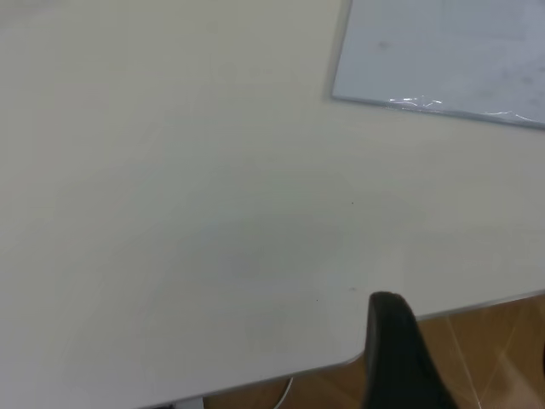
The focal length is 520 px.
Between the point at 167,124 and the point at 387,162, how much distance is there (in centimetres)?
23.7

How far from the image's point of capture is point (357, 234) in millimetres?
509

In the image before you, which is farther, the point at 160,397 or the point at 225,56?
the point at 225,56

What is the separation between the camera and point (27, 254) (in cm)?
50.7

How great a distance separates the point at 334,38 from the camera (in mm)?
602

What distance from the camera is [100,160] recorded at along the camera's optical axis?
0.547 m

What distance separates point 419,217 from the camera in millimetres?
515

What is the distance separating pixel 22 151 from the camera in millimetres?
553

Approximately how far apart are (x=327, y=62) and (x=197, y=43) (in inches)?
6.03

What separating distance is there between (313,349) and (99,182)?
27.3 centimetres

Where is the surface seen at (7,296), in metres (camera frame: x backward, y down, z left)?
(-0.490, 0.080, 0.252)

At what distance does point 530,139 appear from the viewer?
54.0 centimetres

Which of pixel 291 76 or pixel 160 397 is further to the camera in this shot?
pixel 291 76

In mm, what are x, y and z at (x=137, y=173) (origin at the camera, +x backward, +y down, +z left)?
(-540, -39, 145)

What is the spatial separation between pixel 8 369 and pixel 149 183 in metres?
0.210

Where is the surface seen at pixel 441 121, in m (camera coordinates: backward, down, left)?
(-0.552, -0.094, -0.172)

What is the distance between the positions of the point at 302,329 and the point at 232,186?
0.526ft

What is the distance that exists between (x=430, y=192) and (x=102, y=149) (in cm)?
34.2

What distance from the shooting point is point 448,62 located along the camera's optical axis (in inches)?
22.59

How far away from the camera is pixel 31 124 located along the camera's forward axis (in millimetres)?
566
